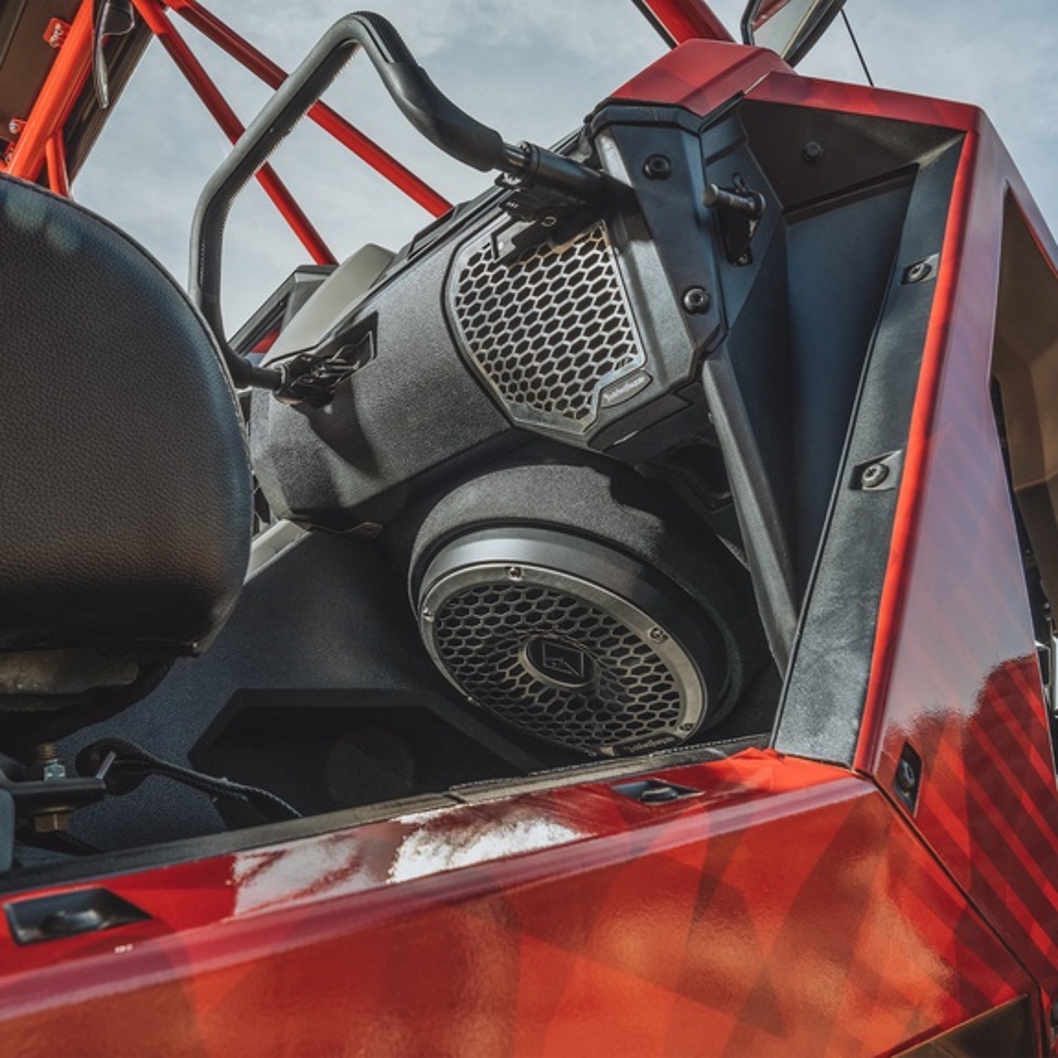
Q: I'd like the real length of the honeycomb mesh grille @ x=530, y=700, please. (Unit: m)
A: 0.25 m.
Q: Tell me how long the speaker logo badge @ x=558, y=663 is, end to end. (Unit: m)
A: 0.07 m.
